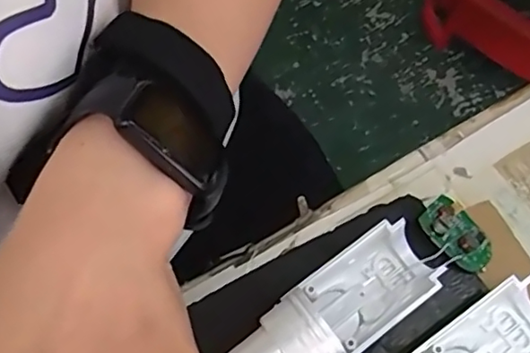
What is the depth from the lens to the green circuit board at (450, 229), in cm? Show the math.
Opposite edges: (427, 205), (486, 265)
Real size across the line of sight ≈ 3.6 cm
Size in the image = √((486 − 427)² + (265 − 205)²) = 84 px
Focal length ≈ 590 px
Distance from the camera = focal length × real size / size in the image = 590 × 3.6 / 84 = 25.3 cm
